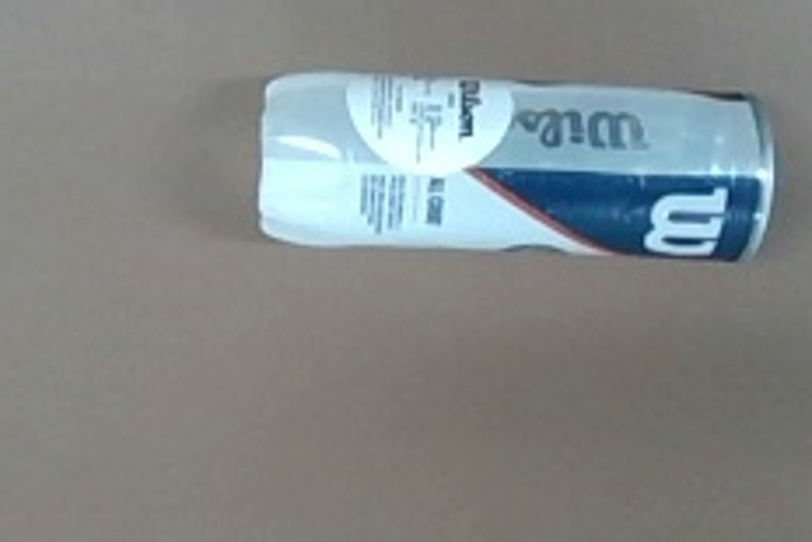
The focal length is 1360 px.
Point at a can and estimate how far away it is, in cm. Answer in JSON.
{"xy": [372, 155], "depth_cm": 55.6}
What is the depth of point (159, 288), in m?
0.630
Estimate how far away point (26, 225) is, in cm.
62.5
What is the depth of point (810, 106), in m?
0.633
